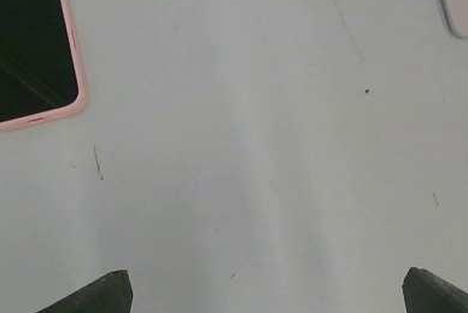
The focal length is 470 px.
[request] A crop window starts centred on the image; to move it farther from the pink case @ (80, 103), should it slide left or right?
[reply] right
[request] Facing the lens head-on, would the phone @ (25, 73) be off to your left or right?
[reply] right
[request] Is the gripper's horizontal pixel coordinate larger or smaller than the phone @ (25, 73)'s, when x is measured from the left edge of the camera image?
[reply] larger
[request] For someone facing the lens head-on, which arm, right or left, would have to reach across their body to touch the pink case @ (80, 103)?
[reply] left
